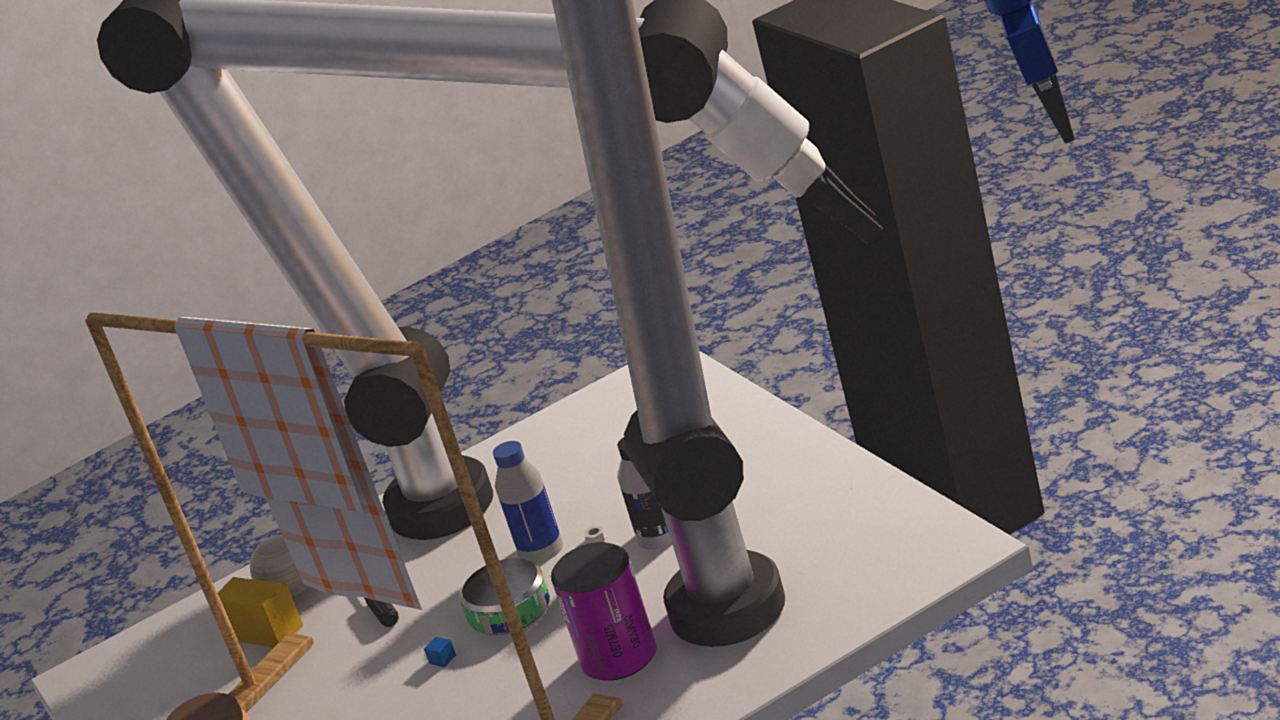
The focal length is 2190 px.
what's the real distance the can near column 603, row 611 to the block near column 259, row 610
Roughly is fine. Around 0.4 m
what's the real distance the surface at column 584, row 707 to the bottle near column 525, row 504
Roughly is fine. Around 0.3 m
what's the real distance the surface at column 75, row 23 to the surface at column 524, row 668
Roughly is fine. Around 2.9 m
what's the real distance the surface at column 655, row 717 to the surface at column 650, row 640
Roughly is fine. Around 0.1 m
